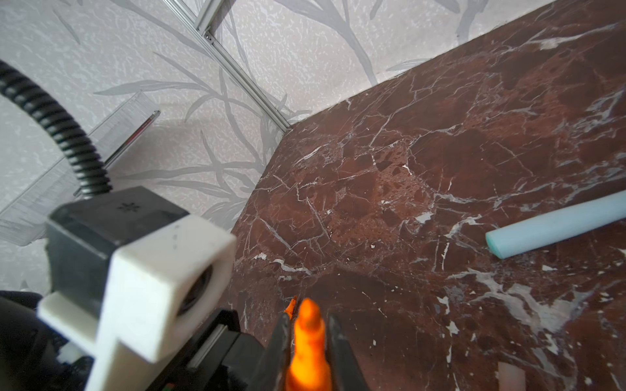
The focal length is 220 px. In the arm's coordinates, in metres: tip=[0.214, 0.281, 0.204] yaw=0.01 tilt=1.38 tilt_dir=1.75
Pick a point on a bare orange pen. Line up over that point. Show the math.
Bare orange pen: pixel (309, 369)
Going straight down, the gripper lands at: (302, 323)
Offset right in the image ≈ 0.017 m
Offset up in the image ≈ -0.020 m
Image right, in the arm's axes = (cos(yaw), sin(yaw)) = (cos(0.01), sin(0.01)) = (1.000, 0.010)
Image up, in the arm's axes = (-sin(yaw), cos(yaw)) = (-0.010, 1.000)
Move = offset right * image right + offset up * image up = 0.017 * (1.000, 0.010) + (-0.020) * (-0.010, 1.000) = (0.017, -0.020) m
Target = tip + move = (0.214, 0.281) + (0.017, -0.020) = (0.231, 0.261) m
Length of the move = sqrt(0.017^2 + (-0.020)^2) = 0.026 m
Lined up before the move (within 0.02 m)? 0.026 >= 0.02, so no
